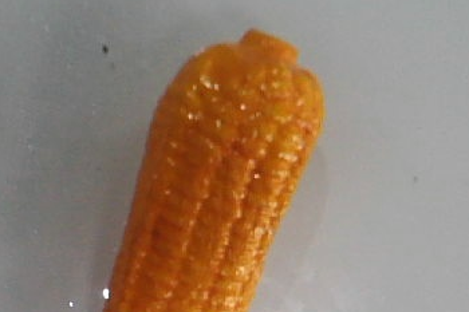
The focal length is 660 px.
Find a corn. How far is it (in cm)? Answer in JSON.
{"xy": [236, 123], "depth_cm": 17.0}
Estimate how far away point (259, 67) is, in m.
0.171
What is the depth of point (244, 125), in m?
0.170
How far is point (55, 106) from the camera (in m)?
0.215
